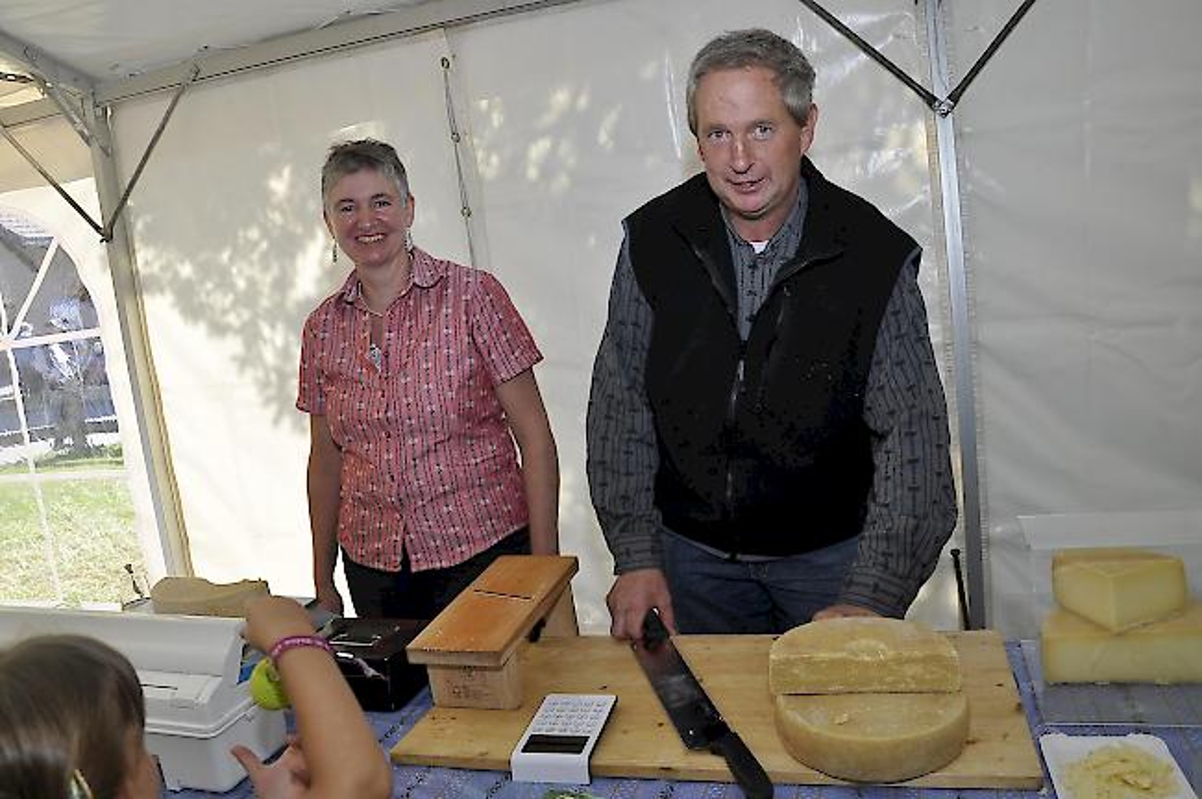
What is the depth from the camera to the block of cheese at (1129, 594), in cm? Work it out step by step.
Edge pixels: (1052, 589), (1188, 590)
Actual size across the view ≈ 19.3 cm
Size in pixels = √((1188 − 1052)² + (590 − 589)²) = 136 px
Focal length ≈ 940 px
Distance from the camera = focal length × actual size / size in pixels = 940 × 19.3 / 136 = 133.4 cm
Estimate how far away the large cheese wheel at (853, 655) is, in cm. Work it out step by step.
Edge pixels: (768, 658), (958, 654)
Actual size across the view ≈ 25.7 cm
Size in pixels = √((958 − 768)² + (658 − 654)²) = 190 px
Distance from the camera = focal length × actual size / size in pixels = 940 × 25.7 / 190 = 127.1 cm
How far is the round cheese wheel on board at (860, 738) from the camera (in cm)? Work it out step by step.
Edge pixels: (778, 734), (969, 734)
Actual size across the view ≈ 24.4 cm
Size in pixels = 969 − 778 = 191 px
Distance from the camera = focal length × actual size / size in pixels = 940 × 24.4 / 191 = 120.1 cm
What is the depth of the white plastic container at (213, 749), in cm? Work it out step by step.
Edge pixels: (146, 739), (286, 739)
Actual size across the view ≈ 20.4 cm
Size in pixels = 286 − 146 = 140 px
Distance from the camera = focal length × actual size / size in pixels = 940 × 20.4 / 140 = 137.0 cm
